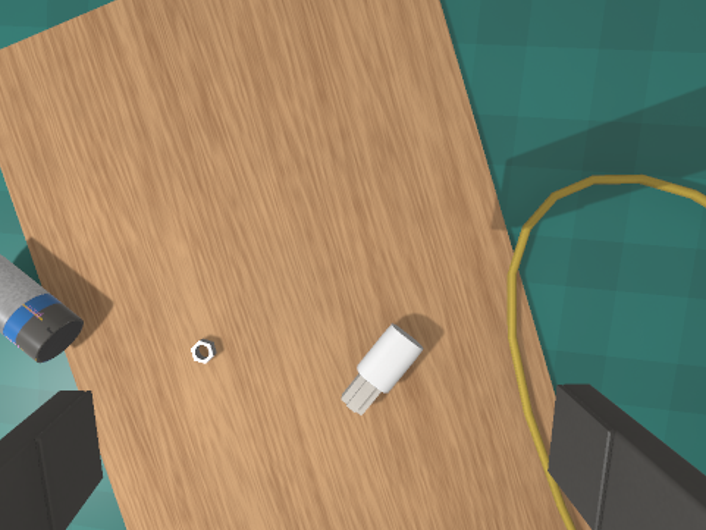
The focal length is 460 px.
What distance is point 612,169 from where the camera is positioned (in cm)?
20.1

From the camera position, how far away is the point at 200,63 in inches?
8.10

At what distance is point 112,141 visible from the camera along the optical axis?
21.0cm

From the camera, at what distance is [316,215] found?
0.679 ft

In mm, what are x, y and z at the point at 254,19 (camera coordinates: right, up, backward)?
(-44, 108, -203)

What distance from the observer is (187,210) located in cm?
21.0

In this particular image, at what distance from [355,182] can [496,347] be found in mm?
95

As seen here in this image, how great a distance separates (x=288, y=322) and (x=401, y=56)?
0.126 meters

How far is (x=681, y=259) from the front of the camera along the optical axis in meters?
0.201

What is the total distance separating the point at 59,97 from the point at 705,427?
1.066 feet

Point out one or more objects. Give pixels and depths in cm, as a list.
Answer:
- plug (380,367): 19.6 cm
- nut (197,351): 21.2 cm
- battery (16,307): 19.3 cm

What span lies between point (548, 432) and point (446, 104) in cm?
14.9

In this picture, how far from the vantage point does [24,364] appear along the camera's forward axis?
0.732 feet

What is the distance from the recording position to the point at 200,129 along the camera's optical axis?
0.208 meters

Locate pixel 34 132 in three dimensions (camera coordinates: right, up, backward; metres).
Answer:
(-0.152, 0.063, -0.212)
